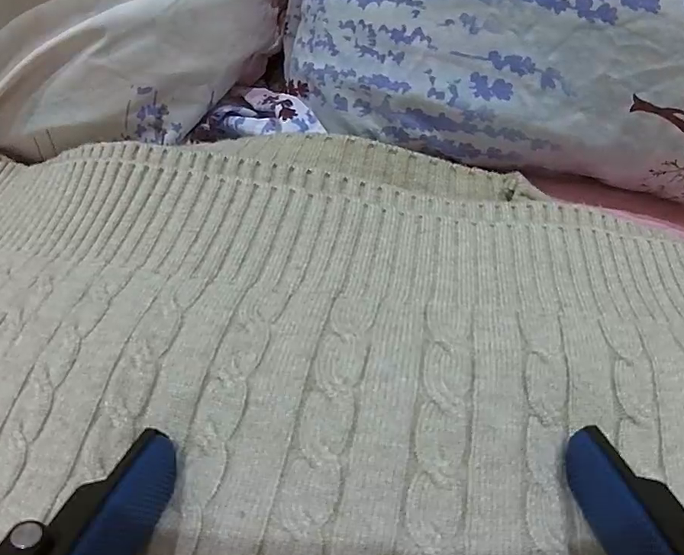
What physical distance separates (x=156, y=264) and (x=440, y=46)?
5.17 inches

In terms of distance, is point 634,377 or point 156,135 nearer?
point 634,377

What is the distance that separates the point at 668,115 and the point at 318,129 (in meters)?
0.149

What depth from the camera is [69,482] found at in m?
0.094

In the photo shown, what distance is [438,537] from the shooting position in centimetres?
9.0

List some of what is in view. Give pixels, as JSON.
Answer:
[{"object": "beige cable-knit sweater", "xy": [361, 343]}]

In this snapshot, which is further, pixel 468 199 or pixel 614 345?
pixel 468 199

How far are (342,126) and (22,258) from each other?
14.1 cm

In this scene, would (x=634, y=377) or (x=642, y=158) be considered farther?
(x=642, y=158)

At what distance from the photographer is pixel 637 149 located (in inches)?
6.42

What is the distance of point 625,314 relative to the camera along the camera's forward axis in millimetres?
135

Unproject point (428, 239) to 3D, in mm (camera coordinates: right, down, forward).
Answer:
(29, -13, 159)

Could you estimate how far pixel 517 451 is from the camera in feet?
0.342

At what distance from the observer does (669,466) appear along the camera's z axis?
95 mm

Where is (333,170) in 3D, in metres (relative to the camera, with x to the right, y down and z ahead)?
(-0.003, -0.042, 0.181)

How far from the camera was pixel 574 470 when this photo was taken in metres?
0.096

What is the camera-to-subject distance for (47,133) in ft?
0.610

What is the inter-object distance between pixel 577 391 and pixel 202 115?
0.193 metres
